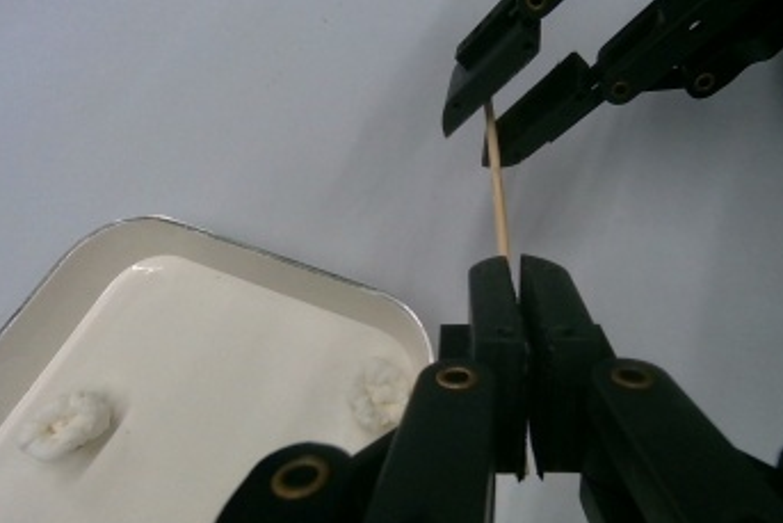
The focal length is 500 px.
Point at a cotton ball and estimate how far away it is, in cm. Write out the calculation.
Pixel: (71, 419)
Edges: (51, 403), (76, 447)
Size in the image = sqrt((76 - 51)**2 + (447 - 403)**2) = 51 px
True size ~ 1.7 cm
Depth = focal length * true size / size in the image = 500 * 1.7 / 51 = 16.7 cm
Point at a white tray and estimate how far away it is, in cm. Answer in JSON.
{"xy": [224, 339], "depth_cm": 18.2}
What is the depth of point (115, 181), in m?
0.22
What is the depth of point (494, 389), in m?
0.06
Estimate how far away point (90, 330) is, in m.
0.19
